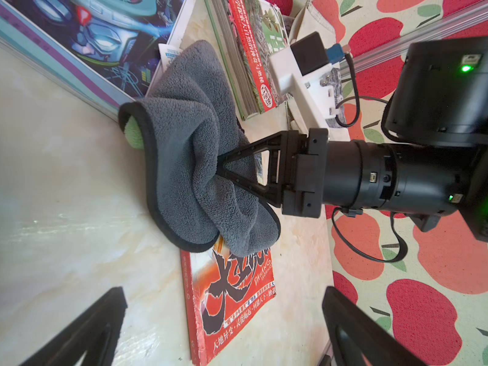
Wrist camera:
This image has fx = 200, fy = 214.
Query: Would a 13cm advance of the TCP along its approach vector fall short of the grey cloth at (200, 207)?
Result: no
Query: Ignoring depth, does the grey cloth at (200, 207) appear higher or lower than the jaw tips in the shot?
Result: Higher.
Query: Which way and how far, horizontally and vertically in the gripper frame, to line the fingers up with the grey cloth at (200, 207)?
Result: 0.023m left; 0.024m down.
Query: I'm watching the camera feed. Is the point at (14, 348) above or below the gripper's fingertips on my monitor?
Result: Below.
